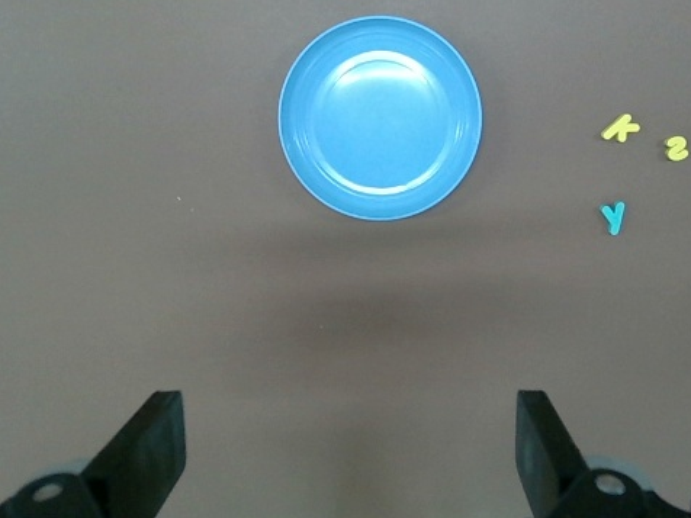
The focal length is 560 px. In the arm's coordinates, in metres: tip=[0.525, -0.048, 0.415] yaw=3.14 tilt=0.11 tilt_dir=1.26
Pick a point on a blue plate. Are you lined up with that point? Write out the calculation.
Blue plate: pixel (381, 115)
Spot straight below the gripper: (391, 173)
Error right in the picture ~ -0.009 m
Error up in the picture ~ 0.059 m
Picture right, in the arm's axes = (cos(yaw), sin(yaw)) = (cos(3.14), sin(3.14)) = (-1.000, 0.002)
Picture up, in the arm's axes = (-sin(yaw), cos(yaw)) = (-0.002, -1.000)
Move = error right * picture right + error up * picture up = -0.009 * (-1.000, 0.002) + 0.059 * (-0.002, -1.000) = (0.009, -0.059) m
Target = tip + move = (0.525, -0.048) + (0.009, -0.059) = (0.534, -0.107) m
Distance to move = sqrt(0.009**2 + (-0.059)**2) = 0.060 m
Lined up (within 0.02 m)? 0.060 >= 0.02, so no
